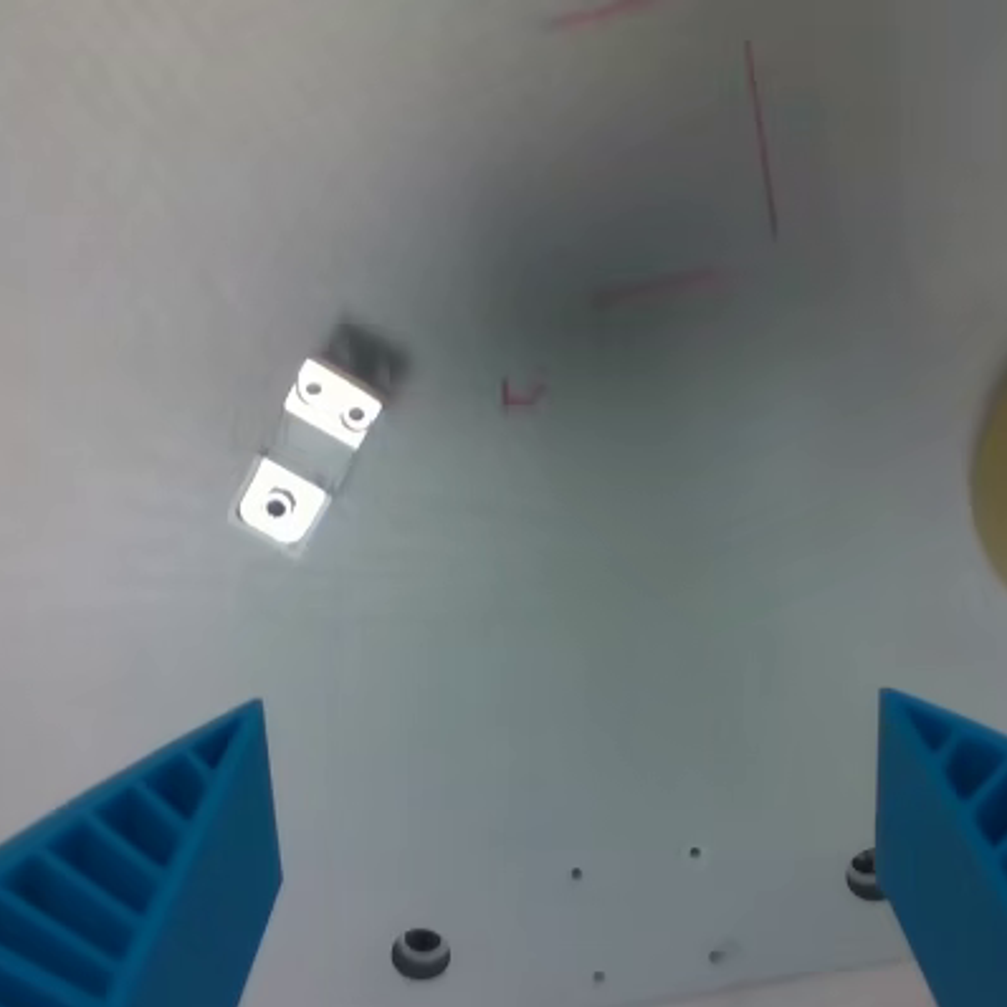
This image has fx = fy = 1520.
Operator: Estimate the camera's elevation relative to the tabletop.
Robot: 0.402 m
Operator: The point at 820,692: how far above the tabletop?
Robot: 0.000 m
